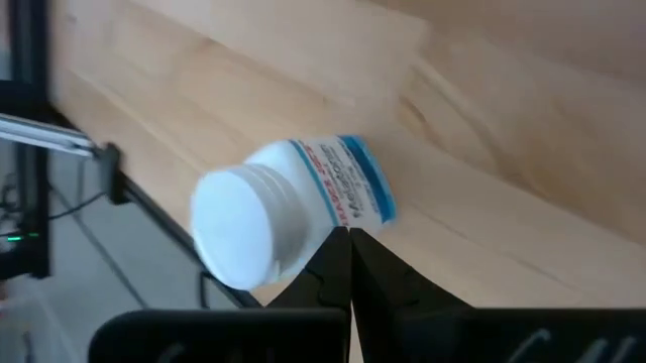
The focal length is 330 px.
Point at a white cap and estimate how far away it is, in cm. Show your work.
Pixel: (238, 222)
Edge pixels: (227, 169), (255, 286)
Apparent size = sqrt((255 - 227)**2 + (286 - 169)**2) = 120 px
Physical size ~ 4.4 cm
Distance from the camera = focal length * physical size / apparent size = 330 * 4.4 / 120 = 12.1 cm
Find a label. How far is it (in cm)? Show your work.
Pixel: (337, 157)
Edge pixels: (326, 138), (374, 228)
Apparent size = sqrt((374 - 326)**2 + (228 - 138)**2) = 102 px
Physical size ~ 4.5 cm
Distance from the camera = focal length * physical size / apparent size = 330 * 4.5 / 102 = 14.6 cm
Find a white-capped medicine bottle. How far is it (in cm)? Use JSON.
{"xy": [308, 187], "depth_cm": 12.8}
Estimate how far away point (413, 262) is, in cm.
15.8
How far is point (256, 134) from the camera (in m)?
0.204
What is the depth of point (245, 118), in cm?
20.8
